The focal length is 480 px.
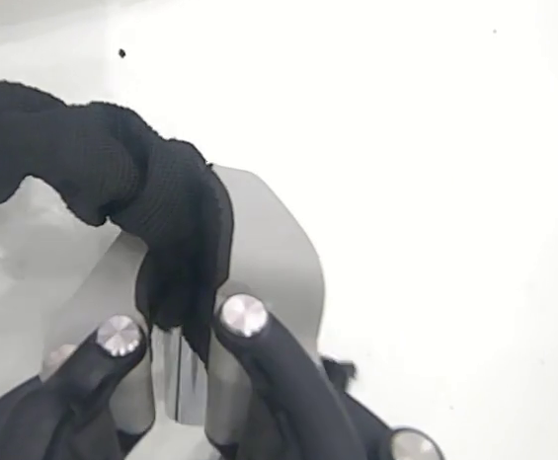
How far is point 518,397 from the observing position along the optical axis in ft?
0.894

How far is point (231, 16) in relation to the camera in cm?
15.3

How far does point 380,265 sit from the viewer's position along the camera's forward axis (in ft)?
0.673

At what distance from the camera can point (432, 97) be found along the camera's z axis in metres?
0.208

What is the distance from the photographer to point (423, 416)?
9.21 inches

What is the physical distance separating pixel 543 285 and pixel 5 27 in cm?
27.2

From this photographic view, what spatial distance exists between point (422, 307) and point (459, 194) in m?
0.052

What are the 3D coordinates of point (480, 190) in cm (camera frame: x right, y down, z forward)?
(9.0, -1.8, 23.2)

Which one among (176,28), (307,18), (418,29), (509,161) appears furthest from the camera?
(509,161)

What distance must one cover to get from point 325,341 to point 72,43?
0.142m

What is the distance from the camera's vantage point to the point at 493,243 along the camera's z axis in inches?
9.54

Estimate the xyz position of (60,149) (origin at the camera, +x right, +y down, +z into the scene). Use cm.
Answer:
(-4.1, -1.5, 8.5)

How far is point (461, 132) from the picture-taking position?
0.221 m

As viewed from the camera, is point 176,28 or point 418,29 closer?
point 176,28

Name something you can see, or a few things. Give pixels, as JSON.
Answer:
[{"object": "chain lock", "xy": [183, 375]}]

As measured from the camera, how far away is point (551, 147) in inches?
10.11
